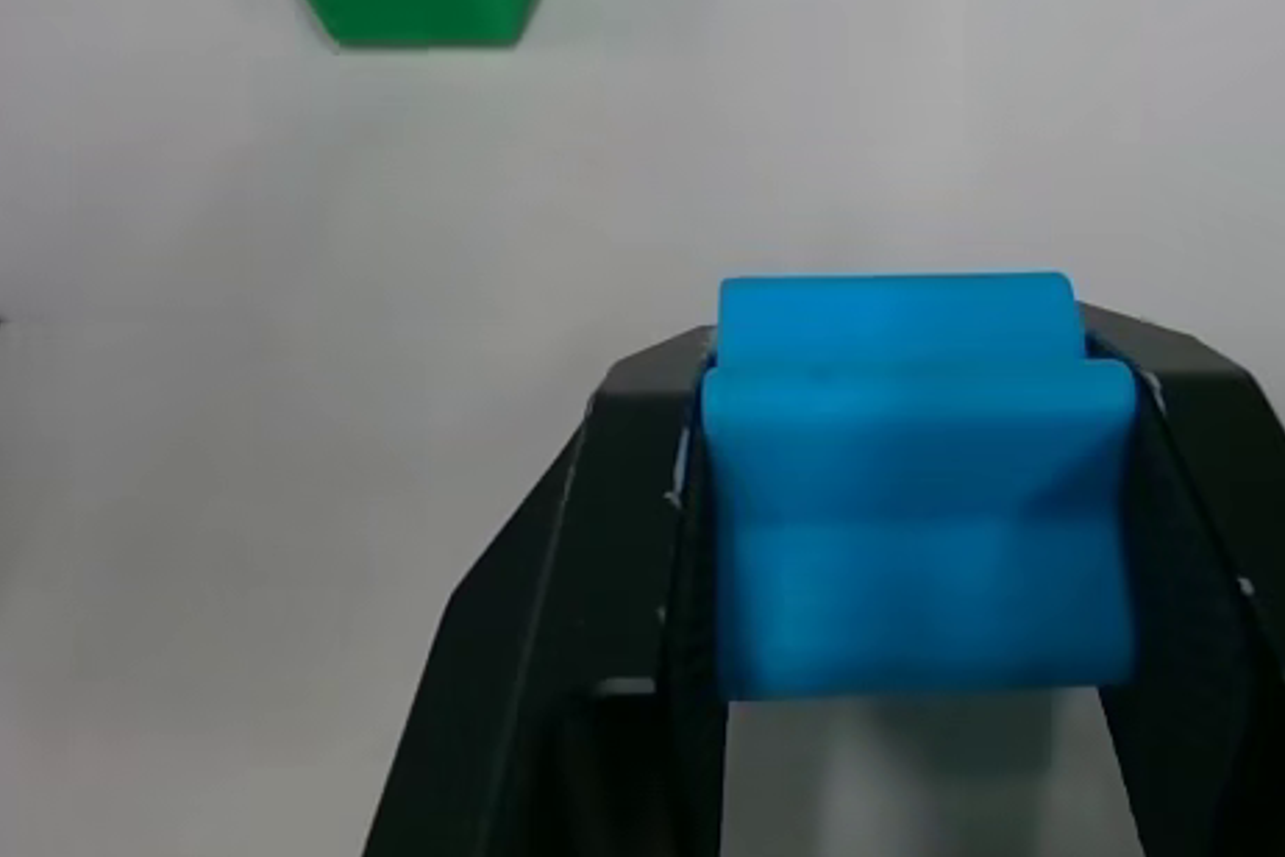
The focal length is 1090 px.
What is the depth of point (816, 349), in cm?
8.4
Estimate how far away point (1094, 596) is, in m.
0.07
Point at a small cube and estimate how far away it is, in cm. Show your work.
Position in the image: (919, 471)
Endpoints: (915, 275), (931, 692)
Size in pixels = sqrt((931 - 915)^2 + (692 - 275)^2) = 417 px
Actual size ≈ 3.1 cm
Distance = focal length * actual size / size in pixels = 1090 * 3.1 / 417 = 8.1 cm
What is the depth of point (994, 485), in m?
0.07
